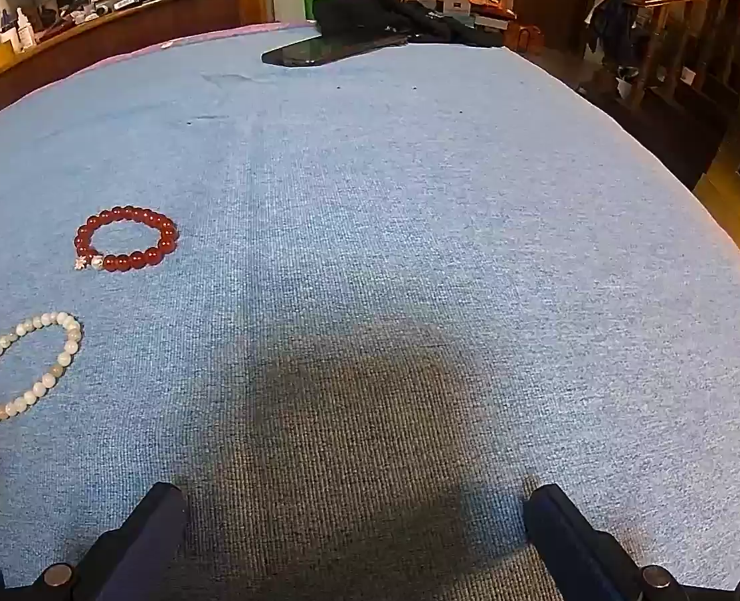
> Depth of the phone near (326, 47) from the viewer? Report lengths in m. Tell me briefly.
Estimated at 0.388 m.
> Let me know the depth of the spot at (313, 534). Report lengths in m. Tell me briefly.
0.099 m.
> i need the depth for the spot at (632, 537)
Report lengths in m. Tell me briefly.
Its depth is about 0.096 m.
